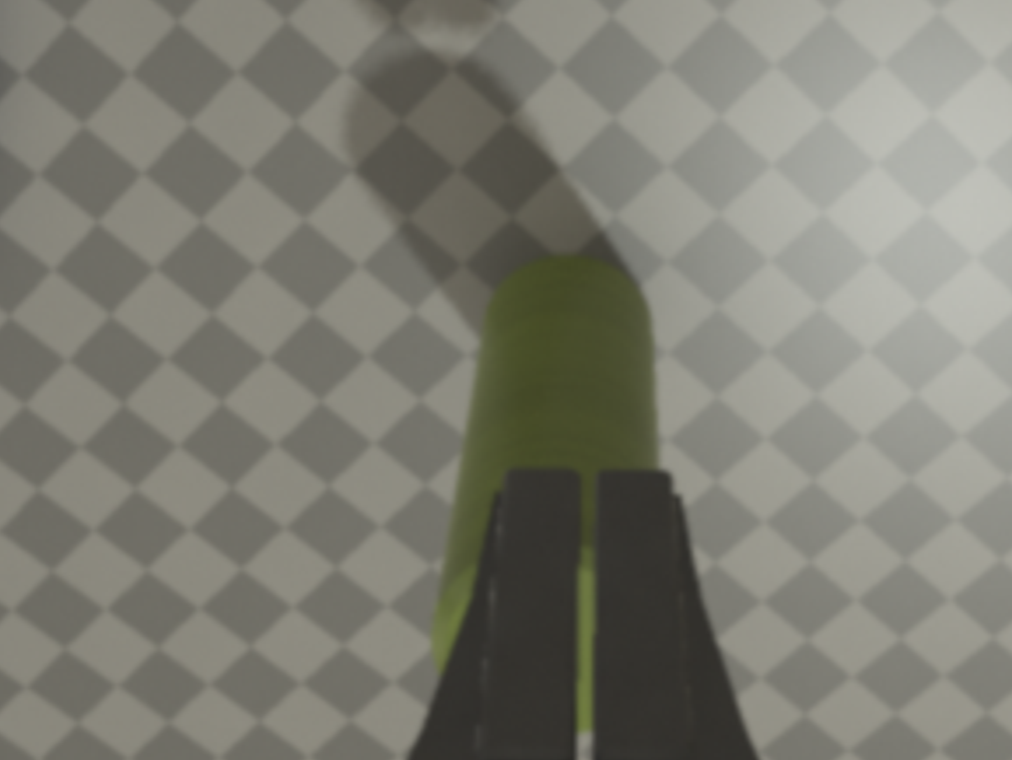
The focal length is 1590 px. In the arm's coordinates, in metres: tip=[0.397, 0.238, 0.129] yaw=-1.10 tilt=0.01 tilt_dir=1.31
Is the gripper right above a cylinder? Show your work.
Cylinder: at (551, 411)
Where the gripper would land: (597, 204)
Gap right in the picture ≈ -0.004 m
Gap up in the picture ≈ -0.006 m
Picture right, in the arm's axes = (cos(yaw), sin(yaw)) = (cos(-1.10), sin(-1.10)) = (0.454, -0.891)
Picture up, in the arm's axes = (-sin(yaw), cos(yaw)) = (0.891, 0.454)
Move = gap right * picture right + gap up * picture up = -0.004 * (0.454, -0.891) + (-0.006) * (0.891, 0.454) = (-0.007, 0.001) m
Goal = tip + move = (0.397, 0.238) + (-0.007, 0.001) = (0.390, 0.239) m
Length of the move = sqrt((-0.007)^2 + 0.001^2) = 0.007 m
Lined up (within 0.02 m)? 0.007 < 0.02, so yes
